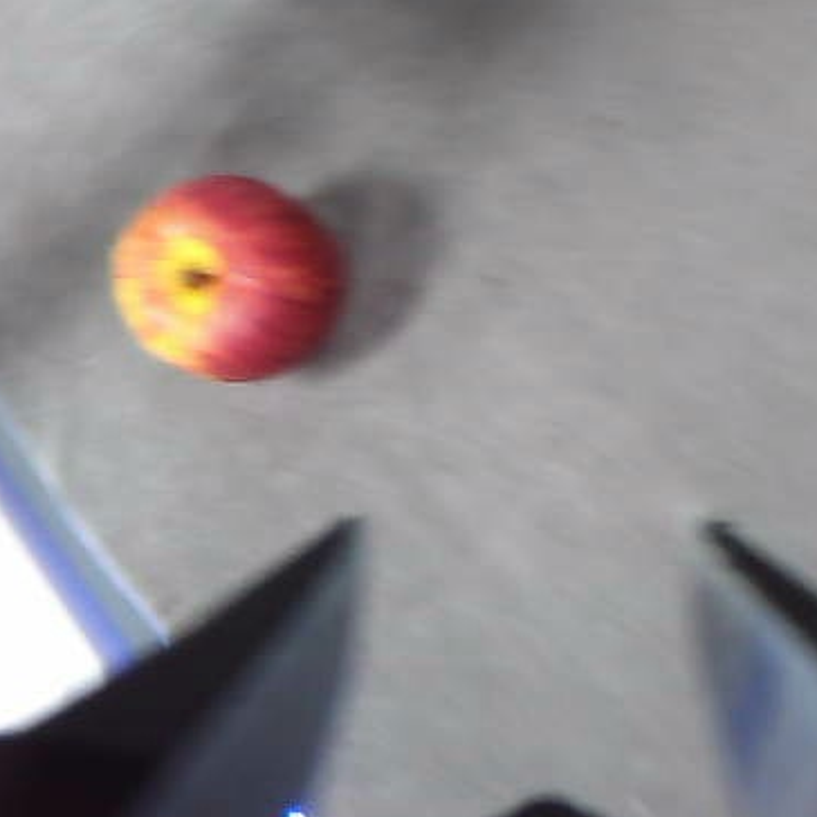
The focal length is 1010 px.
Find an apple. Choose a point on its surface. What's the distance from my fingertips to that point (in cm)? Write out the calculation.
Where the fingertips would meet: pixel (533, 542), depth ≈ 13.4 cm
Apple: pixel (230, 277), depth ≈ 33.8 cm
Forward = object depth - fingertip depth = 33.8 - 13.4 = 20.4 cm
Right of the fingertips ≈ -10.1 cm
Down from the fingertips ≈ -4.9 cm
Distance = sqrt(forward^2 + right^2 + down^2) = sqrt(20.4^2 + (-10.1)^2 + (-4.9)^2) = 23.3 cm
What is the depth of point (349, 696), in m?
0.35
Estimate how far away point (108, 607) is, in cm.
39.5
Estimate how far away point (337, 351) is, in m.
0.39
